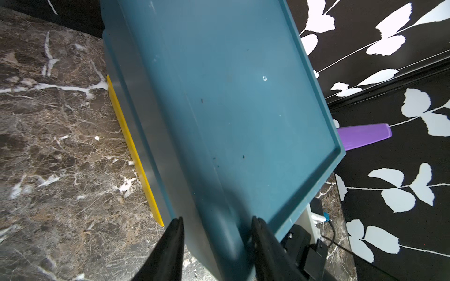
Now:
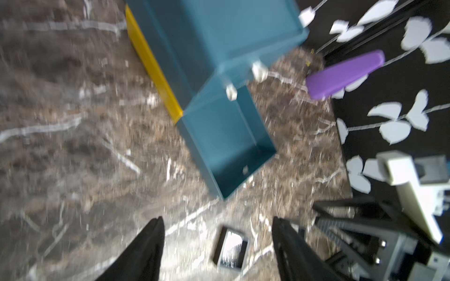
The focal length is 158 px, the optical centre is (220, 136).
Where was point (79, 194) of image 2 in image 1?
out of view
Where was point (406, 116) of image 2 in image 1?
[409, 186]
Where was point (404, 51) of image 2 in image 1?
[405, 117]
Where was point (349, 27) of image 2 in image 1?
[349, 87]
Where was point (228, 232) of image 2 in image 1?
out of view
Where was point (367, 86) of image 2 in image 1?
[367, 147]
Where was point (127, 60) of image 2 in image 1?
[98, 133]
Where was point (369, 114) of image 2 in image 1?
[370, 174]
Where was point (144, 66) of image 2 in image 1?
[121, 140]
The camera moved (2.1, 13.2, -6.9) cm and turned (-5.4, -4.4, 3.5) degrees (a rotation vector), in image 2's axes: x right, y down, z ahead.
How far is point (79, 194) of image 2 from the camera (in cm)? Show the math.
Match in image 1: out of view, so can't triangulate
Estimated depth ≈ 26.1 cm
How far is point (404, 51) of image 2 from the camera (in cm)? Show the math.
Match in image 1: (405, 117)
Lens distortion: small, but non-square pixels can throw off triangulation
Estimated depth ≈ 54.0 cm
